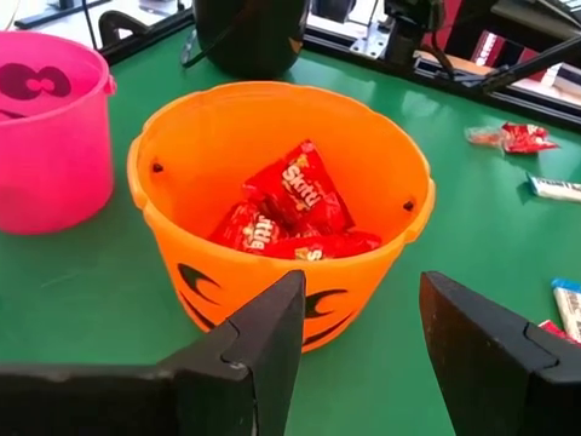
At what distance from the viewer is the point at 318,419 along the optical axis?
25.8 centimetres

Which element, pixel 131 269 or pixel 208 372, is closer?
pixel 208 372

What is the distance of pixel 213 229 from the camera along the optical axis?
0.33m

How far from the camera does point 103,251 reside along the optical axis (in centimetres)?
33.6

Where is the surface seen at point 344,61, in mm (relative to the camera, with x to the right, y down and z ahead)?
(92, -265, 660)

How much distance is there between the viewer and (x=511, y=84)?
58.6 centimetres

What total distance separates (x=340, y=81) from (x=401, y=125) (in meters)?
0.13

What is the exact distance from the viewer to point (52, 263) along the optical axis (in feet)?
1.06

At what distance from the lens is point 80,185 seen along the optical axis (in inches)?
12.91

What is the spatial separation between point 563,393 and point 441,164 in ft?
1.54

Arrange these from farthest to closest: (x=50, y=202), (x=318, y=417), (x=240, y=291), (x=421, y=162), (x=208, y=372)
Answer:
(x=50, y=202) > (x=318, y=417) > (x=421, y=162) > (x=240, y=291) > (x=208, y=372)

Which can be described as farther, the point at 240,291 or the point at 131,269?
the point at 131,269

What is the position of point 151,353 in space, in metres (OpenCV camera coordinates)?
(-0.096, 0.095, 0.279)

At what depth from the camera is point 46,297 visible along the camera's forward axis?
0.988 feet

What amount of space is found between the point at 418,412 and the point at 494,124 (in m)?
0.47

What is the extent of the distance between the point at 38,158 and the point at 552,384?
31.9 cm

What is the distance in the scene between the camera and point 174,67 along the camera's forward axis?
0.57 meters

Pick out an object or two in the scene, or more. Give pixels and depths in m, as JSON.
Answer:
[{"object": "orange bucket", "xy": [184, 159], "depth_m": 0.272}]
